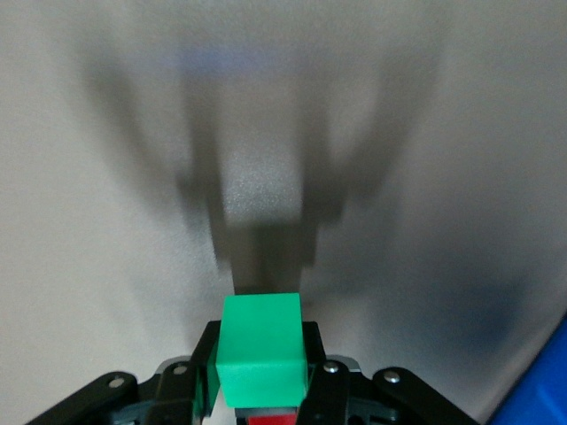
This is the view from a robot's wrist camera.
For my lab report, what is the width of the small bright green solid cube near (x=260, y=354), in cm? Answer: 3.4 centimeters
